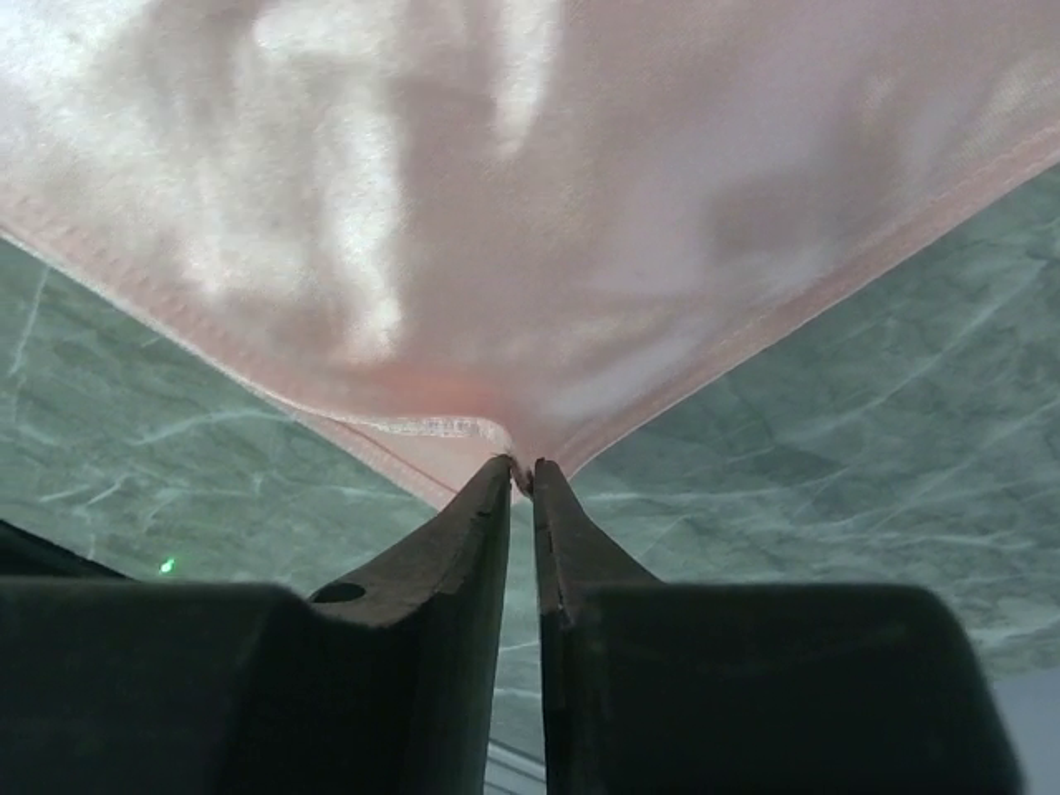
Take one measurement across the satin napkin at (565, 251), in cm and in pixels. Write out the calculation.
Physical size ≈ 18.2 cm
Edges: (33, 251), (911, 251)
Size in the image = 911 − 33 = 878 px
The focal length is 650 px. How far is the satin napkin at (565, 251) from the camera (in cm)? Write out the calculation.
Depth = focal length × physical size / size in the image = 650 × 18.2 / 878 = 13.5 cm
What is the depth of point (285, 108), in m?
0.116
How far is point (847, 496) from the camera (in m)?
0.175
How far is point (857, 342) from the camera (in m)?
0.141
